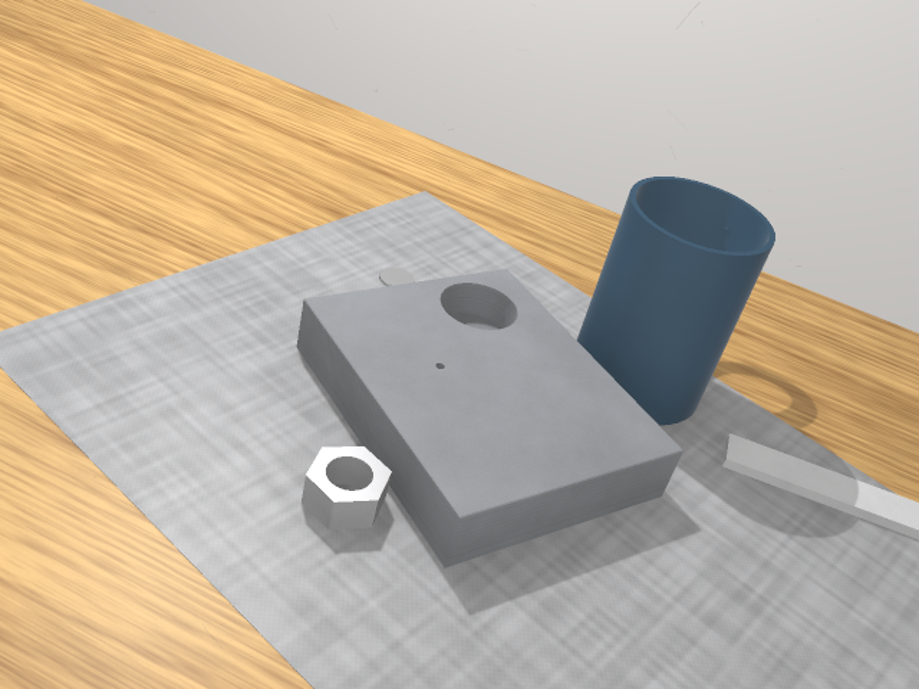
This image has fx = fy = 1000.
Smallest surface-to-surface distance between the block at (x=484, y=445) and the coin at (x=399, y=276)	3.3 cm
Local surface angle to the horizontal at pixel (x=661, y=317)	90°
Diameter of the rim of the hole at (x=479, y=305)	4.1 cm
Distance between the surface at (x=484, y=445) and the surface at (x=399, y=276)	17.3 cm
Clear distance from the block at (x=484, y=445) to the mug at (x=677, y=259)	0.8 cm
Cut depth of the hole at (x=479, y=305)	2.0 cm
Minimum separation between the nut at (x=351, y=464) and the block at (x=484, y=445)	0.6 cm
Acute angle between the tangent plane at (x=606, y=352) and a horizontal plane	90°
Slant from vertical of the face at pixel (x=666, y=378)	0°
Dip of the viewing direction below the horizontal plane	36°
